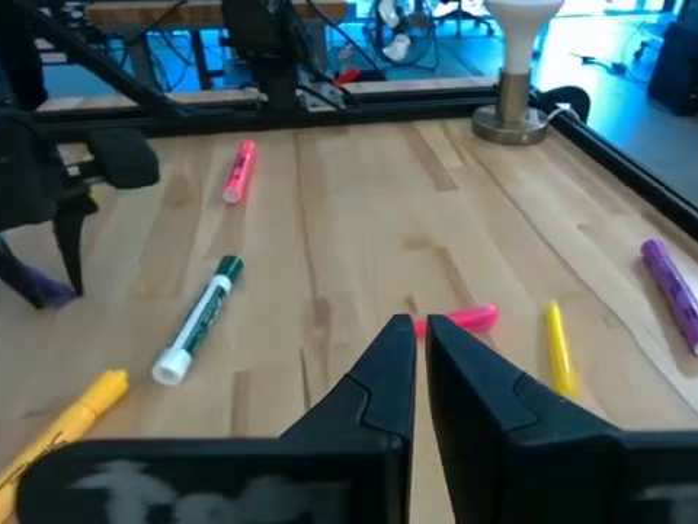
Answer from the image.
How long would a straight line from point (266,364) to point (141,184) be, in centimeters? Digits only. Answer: 16.0
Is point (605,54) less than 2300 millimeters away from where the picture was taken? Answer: No
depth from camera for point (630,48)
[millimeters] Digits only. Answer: 3712
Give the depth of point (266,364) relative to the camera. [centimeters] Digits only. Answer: 31.4
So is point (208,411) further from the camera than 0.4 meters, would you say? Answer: No
